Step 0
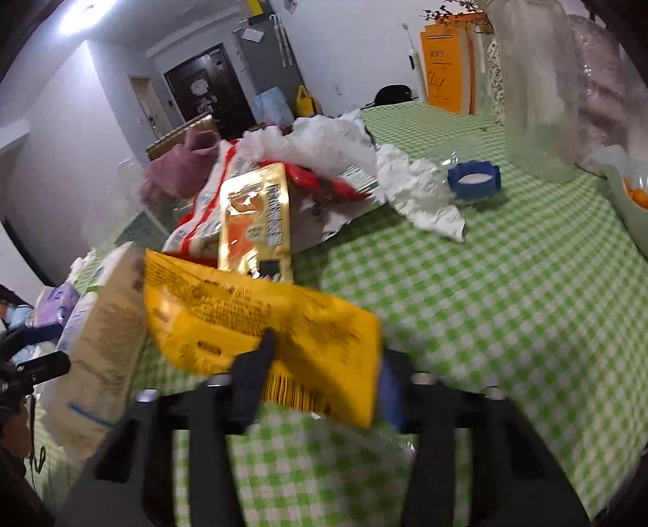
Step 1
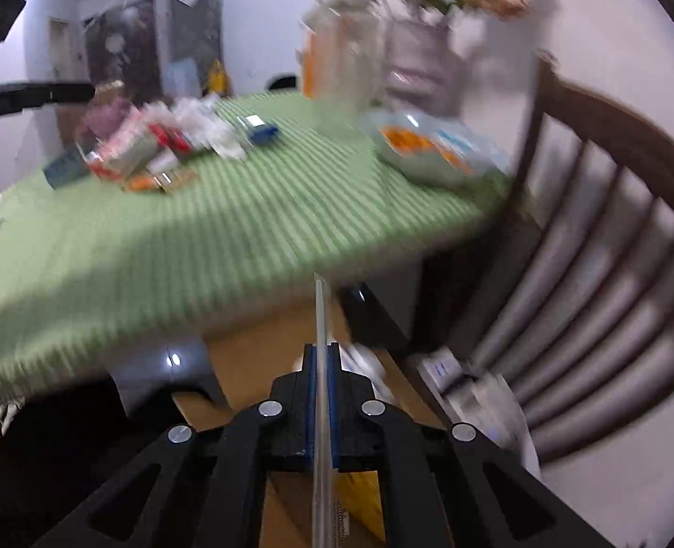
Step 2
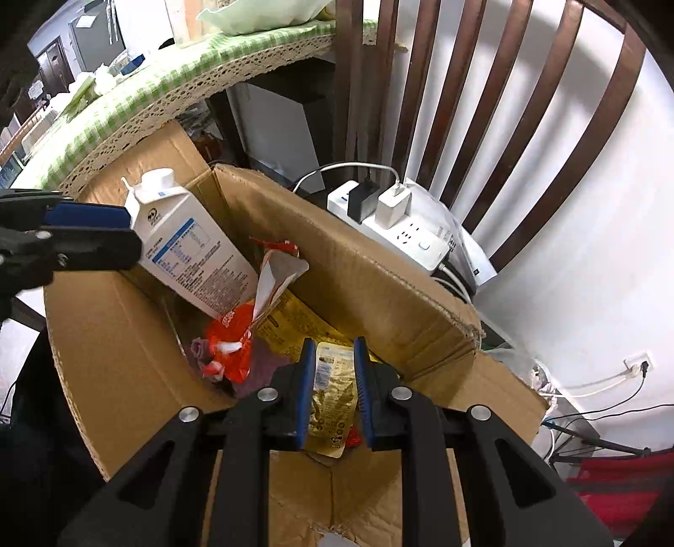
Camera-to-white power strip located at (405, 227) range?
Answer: Depth: 0.403m.
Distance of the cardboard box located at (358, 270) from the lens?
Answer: The depth is 0.200m.
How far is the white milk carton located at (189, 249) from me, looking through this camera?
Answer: Estimated at 0.194m.
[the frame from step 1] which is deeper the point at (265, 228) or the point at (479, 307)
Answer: The point at (479, 307), by depth.
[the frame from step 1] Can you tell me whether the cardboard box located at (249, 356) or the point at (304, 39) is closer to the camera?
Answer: The cardboard box located at (249, 356) is closer to the camera.
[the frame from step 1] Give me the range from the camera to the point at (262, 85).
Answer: I'd estimate 1.479m.
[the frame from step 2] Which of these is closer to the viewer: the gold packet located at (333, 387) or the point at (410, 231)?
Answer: The gold packet located at (333, 387), it seems.
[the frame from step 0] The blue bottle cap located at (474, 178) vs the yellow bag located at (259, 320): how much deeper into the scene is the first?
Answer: 0.065m more distance.
